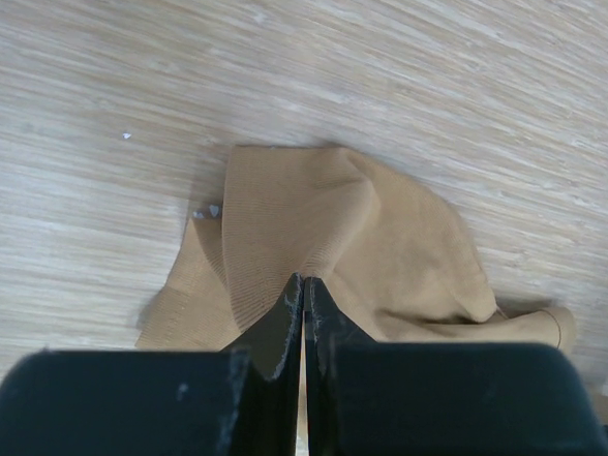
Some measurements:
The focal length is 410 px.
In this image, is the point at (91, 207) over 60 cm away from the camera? no
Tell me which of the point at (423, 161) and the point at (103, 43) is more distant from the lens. point at (423, 161)
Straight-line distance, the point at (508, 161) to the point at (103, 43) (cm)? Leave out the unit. 26.4
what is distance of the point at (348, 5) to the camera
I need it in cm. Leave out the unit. 23.1
